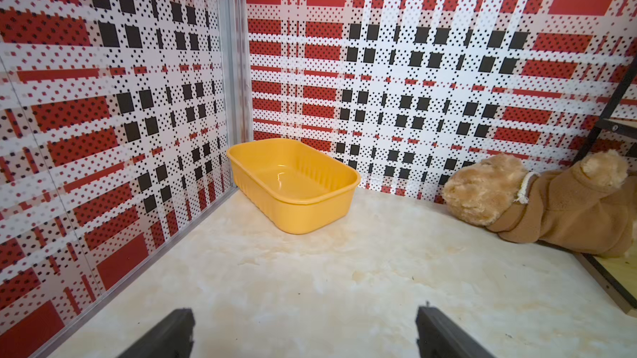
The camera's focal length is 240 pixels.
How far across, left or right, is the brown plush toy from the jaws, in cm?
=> The left/right gap between the gripper fingers and the brown plush toy measures 35.6 cm right.
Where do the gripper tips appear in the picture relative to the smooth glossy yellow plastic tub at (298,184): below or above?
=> The gripper tips appear below the smooth glossy yellow plastic tub at (298,184) in the picture.
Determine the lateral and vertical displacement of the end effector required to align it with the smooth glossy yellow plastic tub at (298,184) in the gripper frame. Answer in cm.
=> In the gripper's frame, pointing the fingers straight at the smooth glossy yellow plastic tub at (298,184) calls for a shift of 0.8 cm left and 13.8 cm down.
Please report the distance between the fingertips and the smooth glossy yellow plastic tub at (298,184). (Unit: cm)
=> The gap between the jaw tips and the smooth glossy yellow plastic tub is about 40.8 cm.
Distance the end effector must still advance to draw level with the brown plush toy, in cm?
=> The fingertips would draw level with the brown plush toy after a forward move of 20.1 cm.
